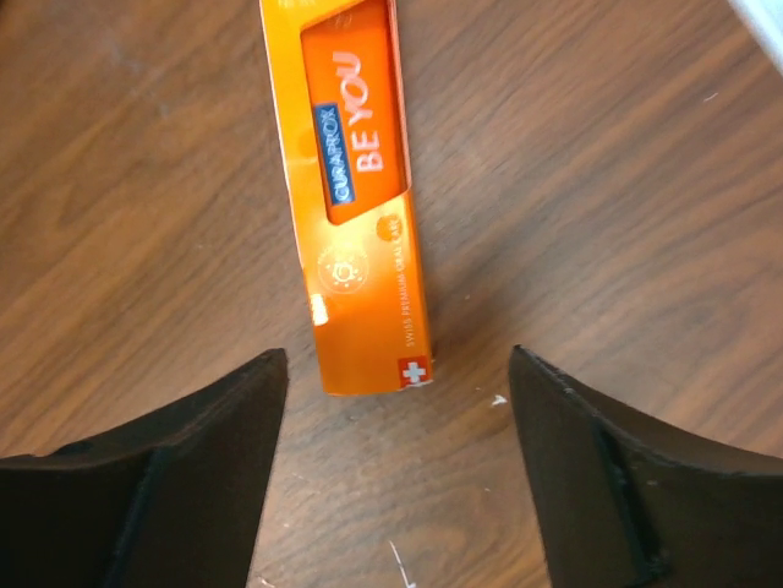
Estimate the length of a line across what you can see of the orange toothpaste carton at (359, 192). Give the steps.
Real span ≈ 3.7 cm
Edges: (290, 199), (410, 187)
Span in the image = √((410 − 290)² + (199 − 187)²) = 121 px
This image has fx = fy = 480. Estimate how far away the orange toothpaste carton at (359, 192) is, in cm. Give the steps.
Distance = focal length × real span / span in the image = 480 × 3.7 / 121 = 14.7 cm
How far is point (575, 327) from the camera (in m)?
0.181
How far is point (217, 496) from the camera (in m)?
0.095
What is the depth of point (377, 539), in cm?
19.7
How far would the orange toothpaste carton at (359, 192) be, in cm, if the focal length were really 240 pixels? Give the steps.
Distance = focal length × real span / span in the image = 240 × 3.7 / 121 = 7.3 cm
